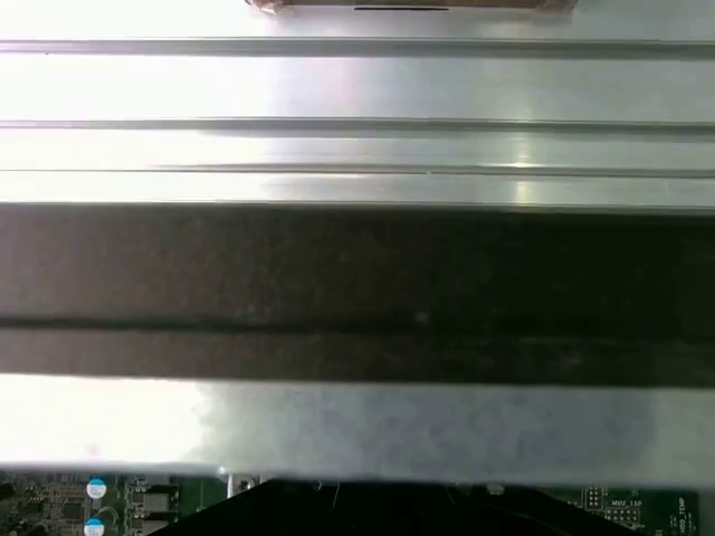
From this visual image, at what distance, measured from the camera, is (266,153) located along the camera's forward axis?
0.683 feet

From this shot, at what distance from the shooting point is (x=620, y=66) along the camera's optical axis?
0.682 feet

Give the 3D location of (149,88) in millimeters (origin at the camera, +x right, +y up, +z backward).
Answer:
(-99, 88, -210)

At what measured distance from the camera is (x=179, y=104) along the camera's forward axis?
210 mm

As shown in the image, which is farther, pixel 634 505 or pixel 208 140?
pixel 208 140

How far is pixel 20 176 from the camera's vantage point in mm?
211

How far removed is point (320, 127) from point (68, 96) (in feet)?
0.400

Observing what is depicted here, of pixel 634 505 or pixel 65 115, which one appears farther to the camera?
pixel 65 115

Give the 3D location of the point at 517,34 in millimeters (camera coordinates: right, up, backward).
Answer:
(77, 113, -209)

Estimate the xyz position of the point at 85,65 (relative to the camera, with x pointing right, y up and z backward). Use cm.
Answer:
(-13.0, 10.0, -21.1)

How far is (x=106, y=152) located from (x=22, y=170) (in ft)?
0.139

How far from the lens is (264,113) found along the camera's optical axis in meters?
0.209

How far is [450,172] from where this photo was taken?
20.7 centimetres

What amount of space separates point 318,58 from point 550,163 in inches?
4.72

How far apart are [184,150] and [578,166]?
184mm

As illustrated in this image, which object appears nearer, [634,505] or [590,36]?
[634,505]

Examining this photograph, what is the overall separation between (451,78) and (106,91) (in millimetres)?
165

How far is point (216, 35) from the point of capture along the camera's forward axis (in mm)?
210

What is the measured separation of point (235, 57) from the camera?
211 millimetres

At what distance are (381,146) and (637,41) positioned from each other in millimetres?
131

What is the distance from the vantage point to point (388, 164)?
0.680 ft
